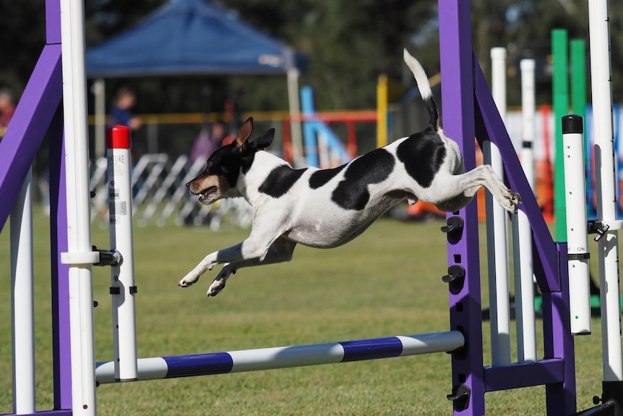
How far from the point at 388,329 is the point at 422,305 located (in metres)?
2.26

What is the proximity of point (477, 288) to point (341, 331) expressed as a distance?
6757mm

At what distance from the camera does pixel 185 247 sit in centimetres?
2859

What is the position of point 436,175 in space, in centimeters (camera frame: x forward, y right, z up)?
(724, 47, 12)

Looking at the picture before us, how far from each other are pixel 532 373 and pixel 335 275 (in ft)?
44.8

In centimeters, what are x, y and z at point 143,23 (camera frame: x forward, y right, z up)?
(4103, -359, 394)

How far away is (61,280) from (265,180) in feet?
3.56

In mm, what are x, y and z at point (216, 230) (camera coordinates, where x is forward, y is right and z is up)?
(34750, -1722, -406)

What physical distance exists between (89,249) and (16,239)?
2.44 ft

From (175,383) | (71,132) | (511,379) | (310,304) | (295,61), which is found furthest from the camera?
(295,61)

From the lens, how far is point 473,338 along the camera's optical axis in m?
8.24

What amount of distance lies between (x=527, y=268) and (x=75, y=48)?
324cm

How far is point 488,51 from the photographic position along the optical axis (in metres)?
78.4

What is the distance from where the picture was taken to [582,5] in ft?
253

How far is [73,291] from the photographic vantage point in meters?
6.20

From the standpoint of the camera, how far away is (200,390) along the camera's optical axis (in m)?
11.6

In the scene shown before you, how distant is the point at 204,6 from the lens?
42531 mm

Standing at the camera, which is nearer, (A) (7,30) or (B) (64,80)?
(B) (64,80)

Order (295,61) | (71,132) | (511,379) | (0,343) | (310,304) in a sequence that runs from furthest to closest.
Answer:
1. (295,61)
2. (310,304)
3. (0,343)
4. (511,379)
5. (71,132)

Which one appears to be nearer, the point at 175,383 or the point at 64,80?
the point at 64,80

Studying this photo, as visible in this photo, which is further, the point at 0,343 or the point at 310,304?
the point at 310,304

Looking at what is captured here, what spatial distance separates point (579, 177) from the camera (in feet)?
27.6

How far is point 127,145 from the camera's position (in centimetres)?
651
